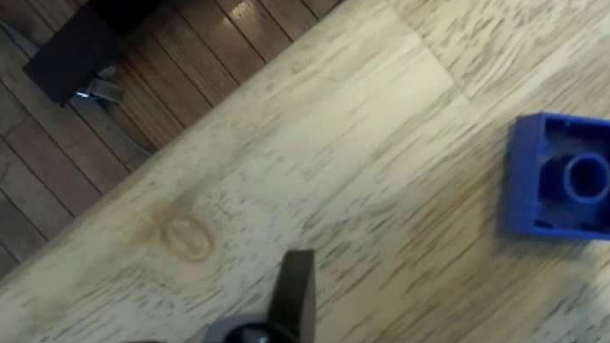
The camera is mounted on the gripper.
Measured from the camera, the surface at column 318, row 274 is 0.181 metres away.
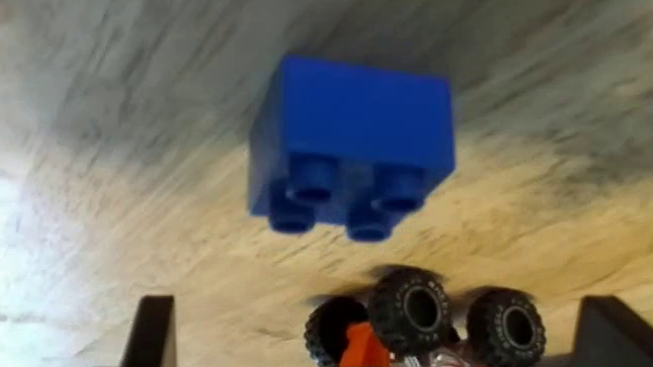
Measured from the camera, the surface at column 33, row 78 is 0.141 metres away.
